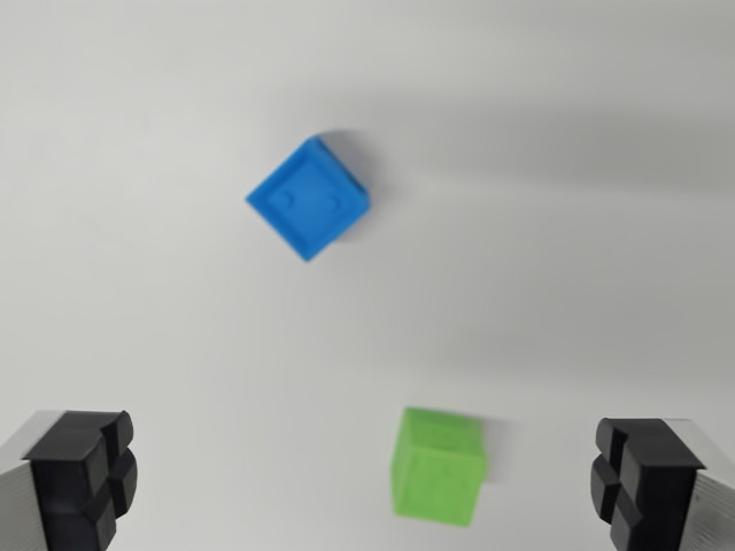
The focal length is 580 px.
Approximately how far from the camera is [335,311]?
42.0 centimetres

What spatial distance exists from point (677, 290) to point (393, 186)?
216mm

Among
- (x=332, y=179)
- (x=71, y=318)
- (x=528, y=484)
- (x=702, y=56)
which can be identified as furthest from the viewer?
(x=528, y=484)

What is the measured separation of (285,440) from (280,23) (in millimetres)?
295

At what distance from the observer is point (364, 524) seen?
46.6cm

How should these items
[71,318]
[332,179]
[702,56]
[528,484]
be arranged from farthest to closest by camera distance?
[528,484]
[71,318]
[702,56]
[332,179]

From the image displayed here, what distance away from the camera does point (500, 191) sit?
0.40m

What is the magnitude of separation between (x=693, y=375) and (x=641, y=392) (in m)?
0.04

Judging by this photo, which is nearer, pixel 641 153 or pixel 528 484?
pixel 641 153

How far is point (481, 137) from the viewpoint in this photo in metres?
0.39

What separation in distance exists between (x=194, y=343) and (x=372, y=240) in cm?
15.1

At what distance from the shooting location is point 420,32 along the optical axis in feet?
1.22

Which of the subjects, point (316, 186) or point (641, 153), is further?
point (641, 153)

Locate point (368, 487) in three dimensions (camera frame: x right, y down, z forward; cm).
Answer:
(-0.7, 16.5, 45.8)

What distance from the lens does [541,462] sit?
1.486ft

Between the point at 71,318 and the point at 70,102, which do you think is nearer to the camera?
the point at 70,102

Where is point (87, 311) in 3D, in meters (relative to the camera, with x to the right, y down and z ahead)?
(-0.206, 0.024, 0.417)

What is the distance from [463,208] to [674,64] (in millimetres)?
162

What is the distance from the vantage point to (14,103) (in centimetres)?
38.0

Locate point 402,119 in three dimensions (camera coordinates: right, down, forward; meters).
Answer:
(0.017, -0.104, 0.385)

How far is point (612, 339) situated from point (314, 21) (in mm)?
302

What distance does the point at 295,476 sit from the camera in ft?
1.49

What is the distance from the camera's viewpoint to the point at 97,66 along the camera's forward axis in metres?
0.37
